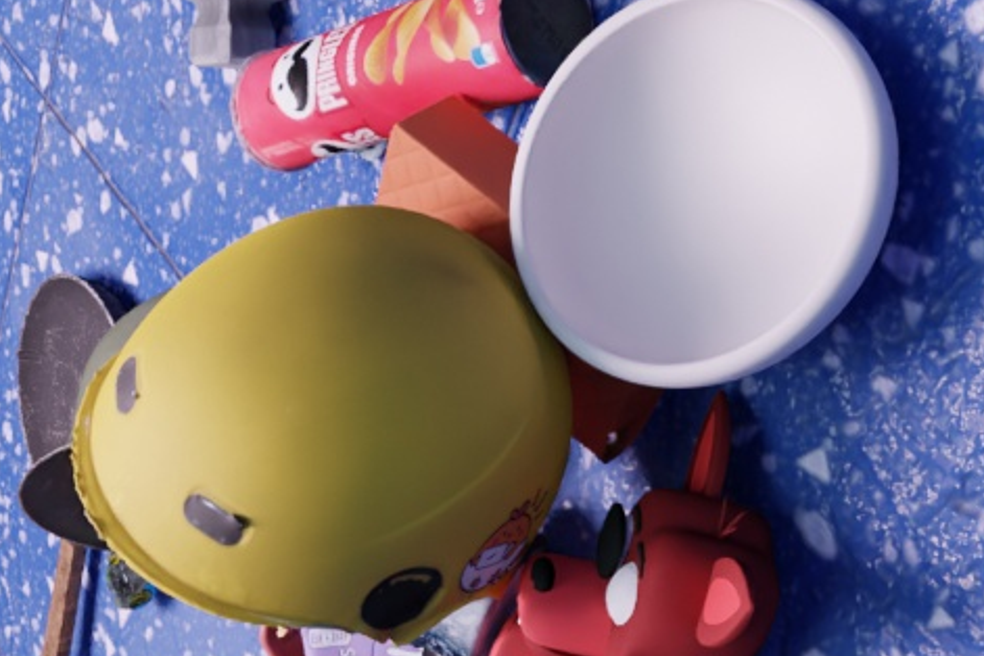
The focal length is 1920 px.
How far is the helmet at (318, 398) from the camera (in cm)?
88.5
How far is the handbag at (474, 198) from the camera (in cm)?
96.9
